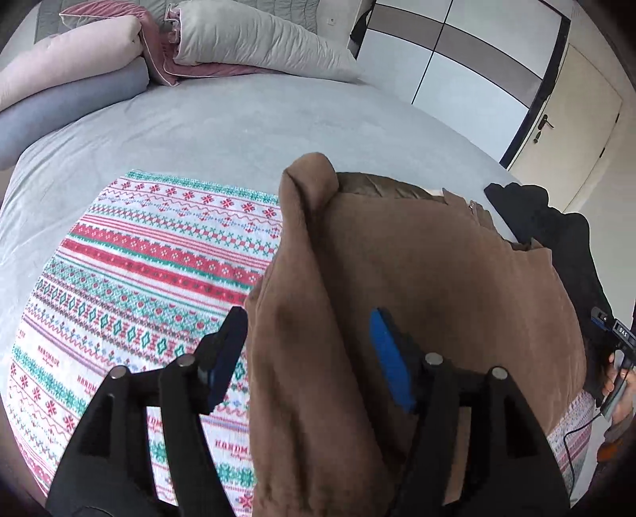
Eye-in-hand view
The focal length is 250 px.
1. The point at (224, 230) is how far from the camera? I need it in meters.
~0.254 meters.
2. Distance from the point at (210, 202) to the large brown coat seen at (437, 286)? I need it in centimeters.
~26.5 centimeters.
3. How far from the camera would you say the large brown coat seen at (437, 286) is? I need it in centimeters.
~19.7 centimeters.
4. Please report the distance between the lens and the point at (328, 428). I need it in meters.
~0.104 meters.
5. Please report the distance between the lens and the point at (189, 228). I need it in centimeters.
~24.3 centimeters.
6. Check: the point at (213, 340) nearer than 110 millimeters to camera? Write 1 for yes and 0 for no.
1
